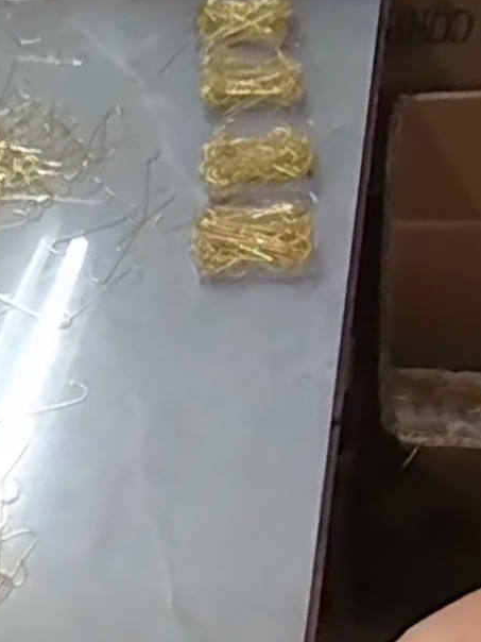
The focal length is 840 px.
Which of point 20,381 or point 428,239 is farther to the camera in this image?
point 428,239

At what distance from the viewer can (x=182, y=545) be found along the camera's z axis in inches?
16.85

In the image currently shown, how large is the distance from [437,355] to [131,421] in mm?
624

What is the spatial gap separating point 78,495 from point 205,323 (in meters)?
0.125

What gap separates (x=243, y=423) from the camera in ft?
1.533

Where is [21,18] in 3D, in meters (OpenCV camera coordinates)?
(-0.190, -0.263, 0.725)

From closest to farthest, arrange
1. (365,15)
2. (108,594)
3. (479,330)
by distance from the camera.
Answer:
(108,594)
(365,15)
(479,330)

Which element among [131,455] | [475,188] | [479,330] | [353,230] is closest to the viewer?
[131,455]

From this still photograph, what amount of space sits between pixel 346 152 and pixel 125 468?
267 millimetres

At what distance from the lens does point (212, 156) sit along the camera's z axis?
0.566 meters

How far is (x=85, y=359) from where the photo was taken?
49.6 centimetres

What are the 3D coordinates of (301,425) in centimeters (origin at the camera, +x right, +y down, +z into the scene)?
(3.3, 5.7, 46.4)

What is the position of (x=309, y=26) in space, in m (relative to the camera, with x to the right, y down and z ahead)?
(0.054, -0.231, 0.669)

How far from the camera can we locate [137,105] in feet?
2.091

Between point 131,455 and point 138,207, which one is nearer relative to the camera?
point 131,455

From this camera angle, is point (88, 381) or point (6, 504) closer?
point (6, 504)

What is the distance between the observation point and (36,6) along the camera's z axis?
72.9 cm

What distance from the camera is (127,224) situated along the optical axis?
56.1 cm

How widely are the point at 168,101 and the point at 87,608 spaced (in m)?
0.377

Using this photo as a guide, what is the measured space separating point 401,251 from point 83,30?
389 millimetres

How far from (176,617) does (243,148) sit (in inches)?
12.19

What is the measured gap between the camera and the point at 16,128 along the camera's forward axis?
62.6 cm

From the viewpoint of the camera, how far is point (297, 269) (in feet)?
1.692
